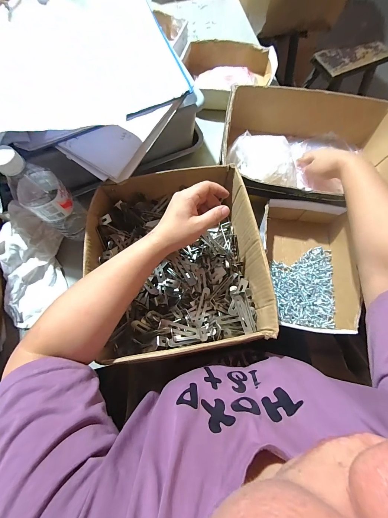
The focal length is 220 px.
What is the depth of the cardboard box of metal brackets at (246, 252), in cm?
40.6
